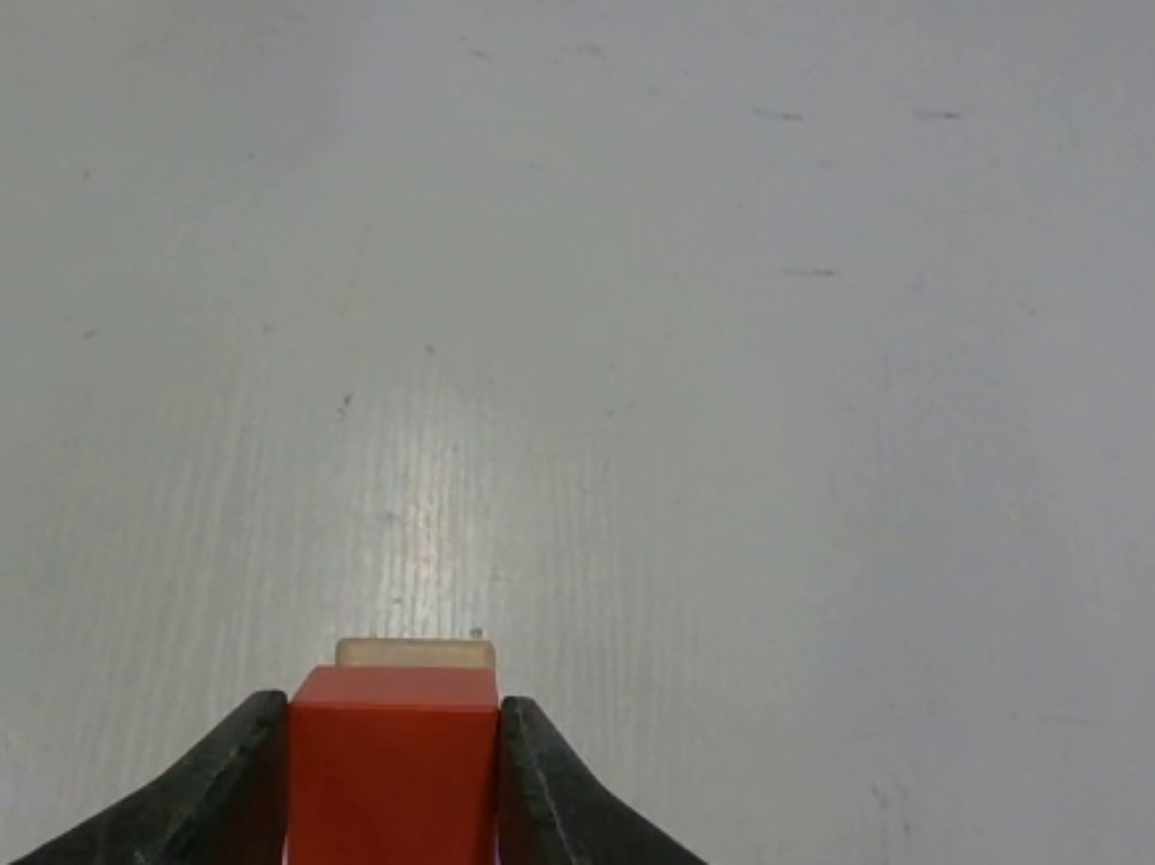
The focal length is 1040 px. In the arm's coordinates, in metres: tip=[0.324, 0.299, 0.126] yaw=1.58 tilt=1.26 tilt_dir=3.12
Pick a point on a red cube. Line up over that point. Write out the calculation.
Red cube: at (394, 781)
Where the gripper would land: (391, 721)
Error right in the image: about 0.001 m
Error up in the image: about -0.009 m
Image right, in the arm's axes = (cos(yaw), sin(yaw)) = (cos(1.58), sin(1.58)) = (-0.009, 1.000)
Image up, in the arm's axes = (-sin(yaw), cos(yaw)) = (-1.000, -0.009)
Move = error right * image right + error up * image up = 0.001 * (-0.009, 1.000) + (-0.009) * (-1.000, -0.009) = (0.009, 0.001) m
Goal = tip + move = (0.324, 0.299) + (0.009, 0.001) = (0.333, 0.300) m
Length of the move = sqrt(0.009^2 + 0.001^2) = 0.009 m
Lined up before moving (within 0.02 m)? 0.009 < 0.02, so yes
